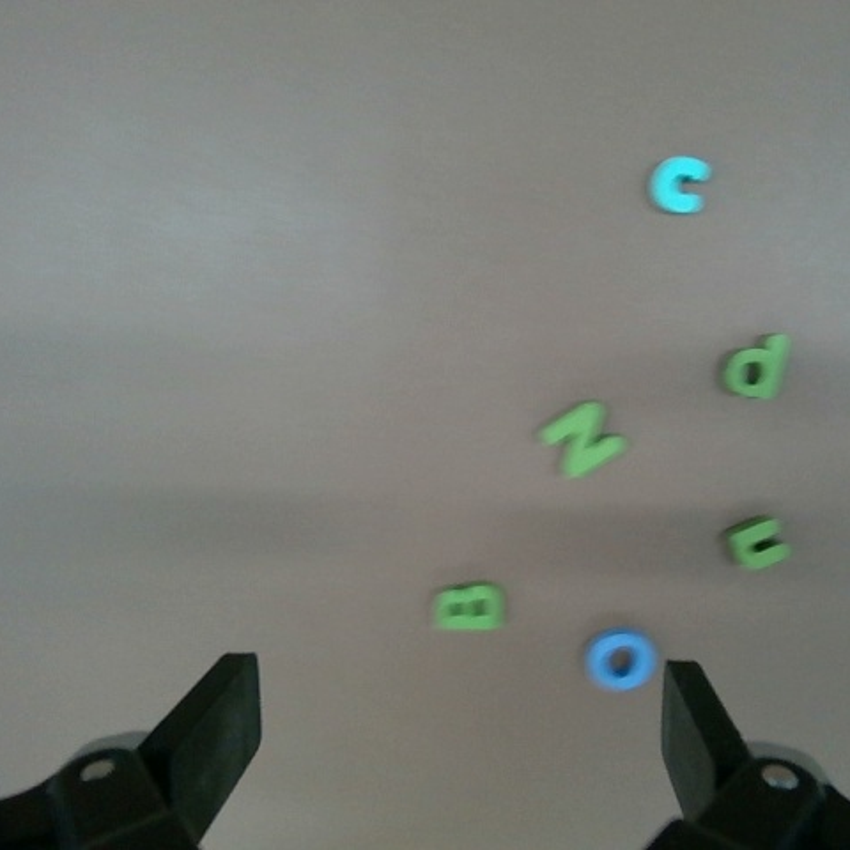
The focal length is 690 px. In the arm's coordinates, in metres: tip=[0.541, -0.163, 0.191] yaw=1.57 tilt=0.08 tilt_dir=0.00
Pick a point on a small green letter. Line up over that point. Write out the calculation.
Small green letter: at (757, 549)
Going straight down, the gripper lands at: (485, 492)
Error right in the image ≈ 0.141 m
Error up in the image ≈ -0.033 m
Image right, in the arm's axes = (cos(yaw), sin(yaw)) = (cos(1.57), sin(1.57)) = (0.001, 1.000)
Image up, in the arm's axes = (-sin(yaw), cos(yaw)) = (-1.000, 0.001)
Move = error right * image right + error up * image up = 0.141 * (0.001, 1.000) + (-0.033) * (-1.000, 0.001) = (0.033, 0.141) m
New position = tip + move = (0.541, -0.163) + (0.033, 0.141) = (0.574, -0.022) m
Distance to move = sqrt(0.033^2 + 0.141^2) = 0.145 m
Lined up already (within 0.02 m)? 0.145 >= 0.02, so no
